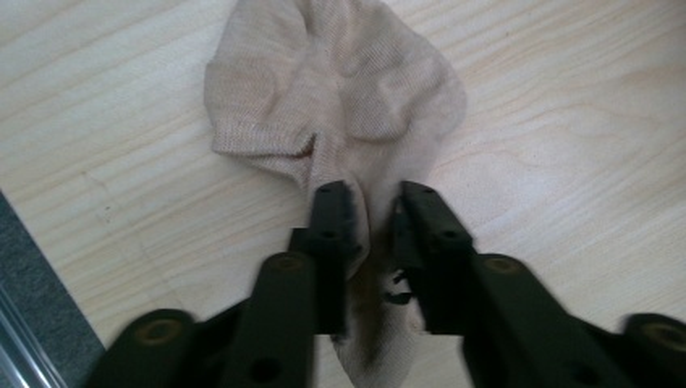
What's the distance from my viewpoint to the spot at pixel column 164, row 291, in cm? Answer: Roughly 14.0 cm from the viewpoint.
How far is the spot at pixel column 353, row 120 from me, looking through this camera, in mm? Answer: 115 mm.
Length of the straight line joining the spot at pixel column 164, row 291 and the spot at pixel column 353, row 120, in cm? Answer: My estimate is 10.1 cm.
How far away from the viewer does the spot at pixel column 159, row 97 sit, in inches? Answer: The depth is 5.1 in.
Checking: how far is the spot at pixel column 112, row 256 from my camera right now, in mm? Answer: Depth: 137 mm.
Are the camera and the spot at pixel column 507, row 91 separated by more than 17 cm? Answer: No.
